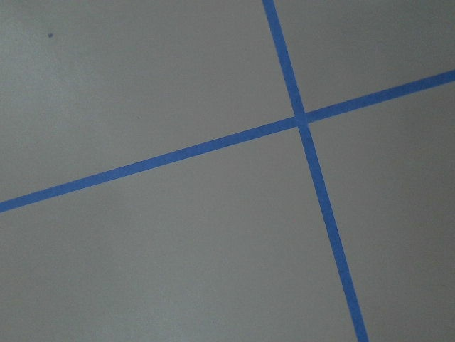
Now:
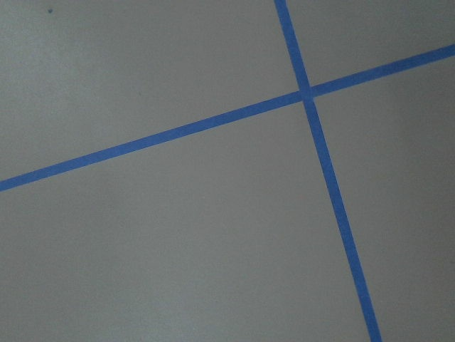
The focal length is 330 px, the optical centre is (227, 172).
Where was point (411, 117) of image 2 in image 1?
[405, 143]
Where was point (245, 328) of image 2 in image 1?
out of view
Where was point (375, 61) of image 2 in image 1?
[369, 88]
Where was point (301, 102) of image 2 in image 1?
[296, 128]
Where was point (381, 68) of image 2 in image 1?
[375, 95]
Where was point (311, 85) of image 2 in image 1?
[305, 111]
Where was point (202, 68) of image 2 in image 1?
[200, 93]
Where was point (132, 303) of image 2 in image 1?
[130, 323]
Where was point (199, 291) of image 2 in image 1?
[196, 311]
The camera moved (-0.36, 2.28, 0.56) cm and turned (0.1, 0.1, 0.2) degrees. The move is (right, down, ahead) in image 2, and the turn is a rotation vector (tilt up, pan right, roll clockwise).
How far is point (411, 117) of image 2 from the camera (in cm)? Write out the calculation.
Same point in image 1: (405, 143)
Lens distortion: small
With the camera's turn undone = (405, 143) rotated by (-0.1, -0.1, -0.2) degrees = (404, 143)
Disparity in y = 143 - 117 = 26 px
Pixels from centre = 143 - 172 = -29 px
Depth = (focal length · move down - pixels from centre · move ahead) / disparity = (330 · 2.28 - (-29) · 0.56) / 26 = (752.4 - (-16.24)) / 26 = 768.64 / 26 = 29.6 cm
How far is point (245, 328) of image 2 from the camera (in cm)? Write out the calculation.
Same point in image 1: out of view, so can't triangulate
Estimated depth ≈ 32.0 cm
